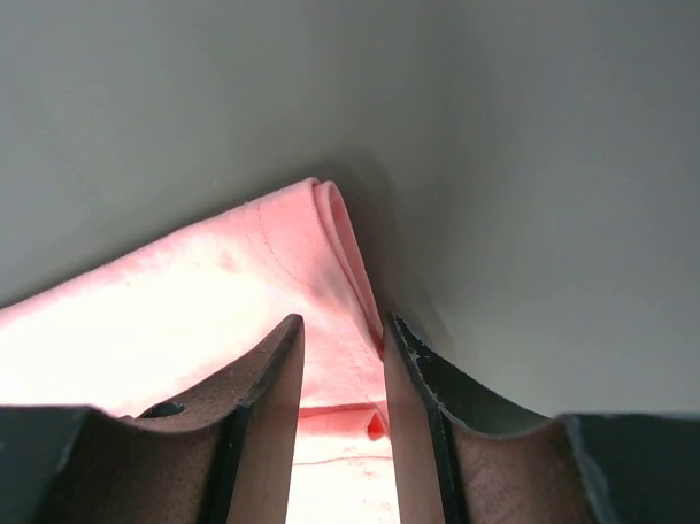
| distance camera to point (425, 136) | 14cm |
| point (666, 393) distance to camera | 15cm |
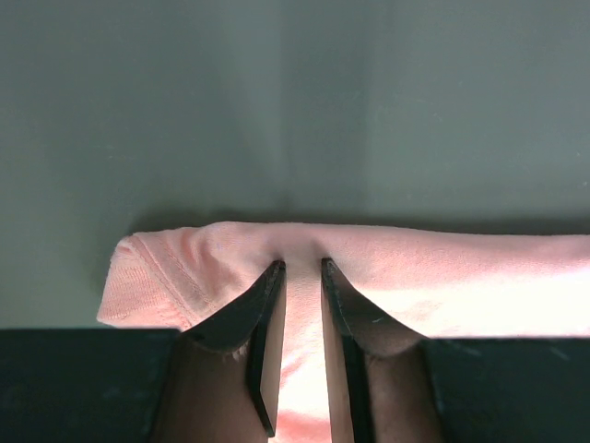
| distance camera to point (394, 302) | 15cm |
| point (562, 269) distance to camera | 15cm |
